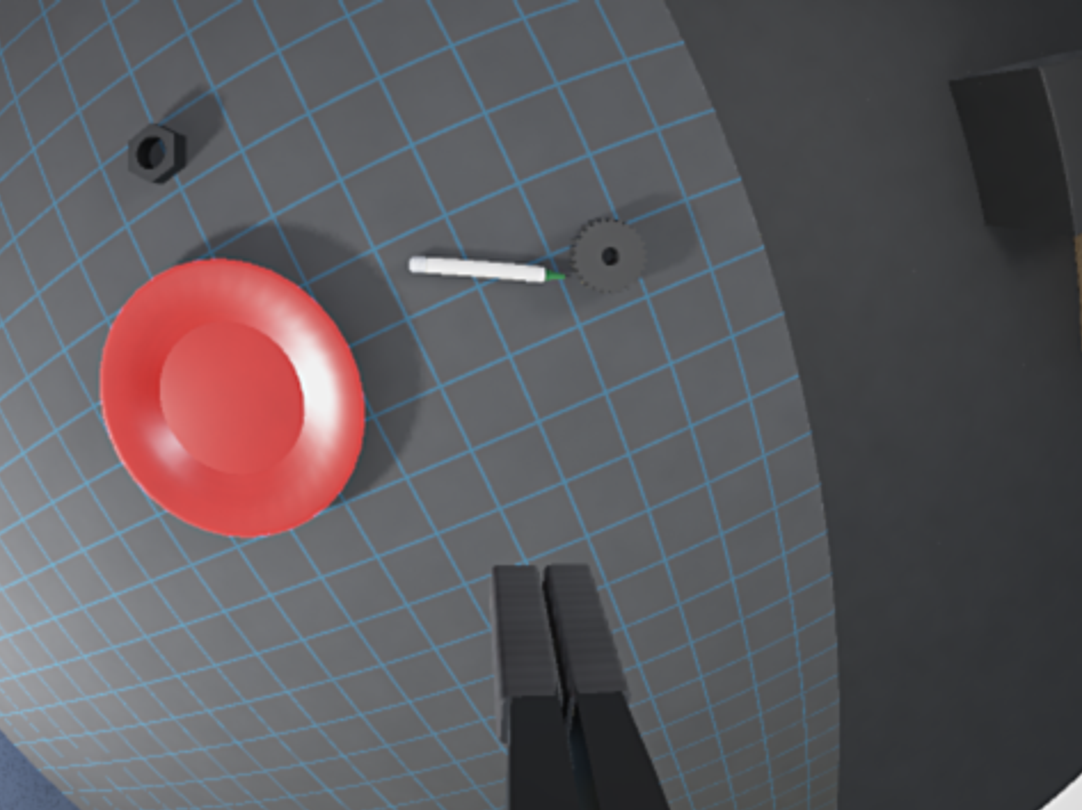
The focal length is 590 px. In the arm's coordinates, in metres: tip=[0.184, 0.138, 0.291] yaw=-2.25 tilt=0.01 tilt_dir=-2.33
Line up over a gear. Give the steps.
Gear: at (621, 259)
Going straight down, the gripper lands at: (486, 340)
Gap right in the image ≈ 0.074 m
Gap up in the image ≈ 0.050 m
Image right, in the arm's axes = (cos(yaw), sin(yaw)) = (cos(-2.25), sin(-2.25)) = (-0.628, -0.778)
Image up, in the arm's axes = (-sin(yaw), cos(yaw)) = (0.778, -0.628)
Move = gap right × image right + gap up × image up = 0.074 × (-0.628, -0.778) + 0.050 × (0.778, -0.628) = (-0.008, -0.089) m
Goal = tip + move = (0.184, 0.138) + (-0.008, -0.089) = (0.176, 0.049) m
Length of the move = √((-0.008)² + (-0.089)²) = 0.089 m
Lined up already (within 0.02 m)? 0.089 ≥ 0.02, so no
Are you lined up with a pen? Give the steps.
Pen: at (486, 268)
Going straight down, the gripper lands at: (486, 340)
Gap right in the image ≈ -0.001 m
Gap up in the image ≈ 0.041 m
Image right, in the arm's axes = (cos(yaw), sin(yaw)) = (cos(-2.25), sin(-2.25)) = (-0.628, -0.778)
Image up, in the arm's axes = (-sin(yaw), cos(yaw)) = (0.778, -0.628)
Move = gap right × image right + gap up × image up = -0.001 × (-0.628, -0.778) + 0.041 × (0.778, -0.628) = (0.033, -0.025) m
Goal = tip + move = (0.184, 0.138) + (0.033, -0.025) = (0.217, 0.113) m
Length of the move = √(0.033² + (-0.025)²) = 0.041 m
Lined up (within 0.02 m)? 0.041 ≥ 0.02, so no
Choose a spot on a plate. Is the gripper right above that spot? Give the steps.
Plate: at (232, 399)
Going straight down, the gripper lands at: (486, 340)
Gap right in the image ≈ -0.157 m
Gap up in the image ≈ -0.036 m
Image right, in the arm's axes = (cos(yaw), sin(yaw)) = (cos(-2.25), sin(-2.25)) = (-0.628, -0.778)
Image up, in the arm's axes = (-sin(yaw), cos(yaw)) = (0.778, -0.628)
Move = gap right × image right + gap up × image up = -0.157 × (-0.628, -0.778) + (-0.036) × (0.778, -0.628) = (0.071, 0.145) m
Goal = tip + move = (0.184, 0.138) + (0.071, 0.145) = (0.255, 0.283) m
Length of the move = √(0.071² + 0.145²) = 0.161 m
Lined up (within 0.02 m)? 0.161 ≥ 0.02, so no
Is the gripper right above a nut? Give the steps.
Nut: at (145, 147)
Going straight down, the gripper lands at: (486, 340)
Gap right in the image ≈ -0.205 m
Gap up in the image ≈ 0.125 m
Image right, in the arm's axes = (cos(yaw), sin(yaw)) = (cos(-2.25), sin(-2.25)) = (-0.628, -0.778)
Image up, in the arm's axes = (-sin(yaw), cos(yaw)) = (0.778, -0.628)
Move = gap right × image right + gap up × image up = -0.205 × (-0.628, -0.778) + 0.125 × (0.778, -0.628) = (0.226, 0.081) m
Goal = tip + move = (0.184, 0.138) + (0.226, 0.081) = (0.410, 0.219) m
Length of the move = √(0.226² + 0.081²) = 0.240 m
Lined up (within 0.02 m)? 0.240 ≥ 0.02, so no
